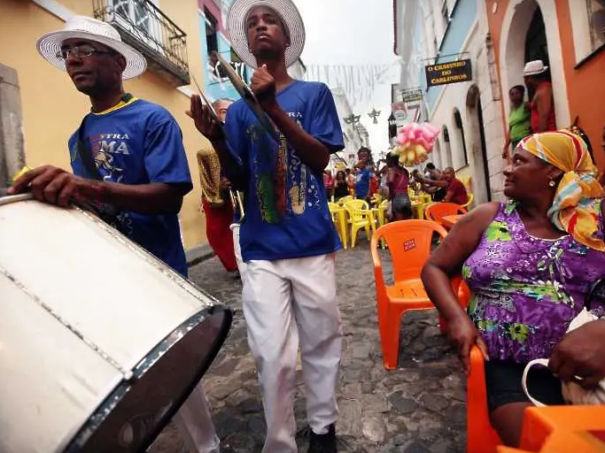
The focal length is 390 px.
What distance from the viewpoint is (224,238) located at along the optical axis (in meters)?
4.71

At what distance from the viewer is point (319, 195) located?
1.75 meters

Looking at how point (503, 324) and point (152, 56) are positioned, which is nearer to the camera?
point (503, 324)

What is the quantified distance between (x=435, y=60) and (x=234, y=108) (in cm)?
1272

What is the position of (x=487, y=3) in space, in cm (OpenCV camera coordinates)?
(387, -467, 807)

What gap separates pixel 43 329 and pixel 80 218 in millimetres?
337

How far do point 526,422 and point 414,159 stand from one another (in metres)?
6.24

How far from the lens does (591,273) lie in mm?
1348

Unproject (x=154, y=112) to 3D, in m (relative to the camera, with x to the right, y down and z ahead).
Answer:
(-0.60, -0.46, 1.62)

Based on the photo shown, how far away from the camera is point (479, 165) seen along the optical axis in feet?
35.8

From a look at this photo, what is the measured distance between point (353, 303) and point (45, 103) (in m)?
4.93

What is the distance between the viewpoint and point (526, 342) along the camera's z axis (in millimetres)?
1352

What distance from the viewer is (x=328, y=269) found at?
1737mm

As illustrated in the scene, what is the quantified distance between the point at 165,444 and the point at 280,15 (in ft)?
7.34

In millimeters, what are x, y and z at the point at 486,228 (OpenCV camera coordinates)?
(763, 9, 1598)

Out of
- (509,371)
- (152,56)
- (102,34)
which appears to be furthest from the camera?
(152,56)

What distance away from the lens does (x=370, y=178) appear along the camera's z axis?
33.7ft

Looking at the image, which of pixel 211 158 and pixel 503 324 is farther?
pixel 211 158

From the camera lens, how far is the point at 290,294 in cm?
173

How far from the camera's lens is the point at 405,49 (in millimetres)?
22498

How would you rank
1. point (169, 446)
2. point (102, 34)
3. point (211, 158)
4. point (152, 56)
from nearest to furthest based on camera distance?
1. point (102, 34)
2. point (169, 446)
3. point (211, 158)
4. point (152, 56)

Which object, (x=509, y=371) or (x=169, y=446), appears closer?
(x=509, y=371)

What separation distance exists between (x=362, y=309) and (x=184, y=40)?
331 inches
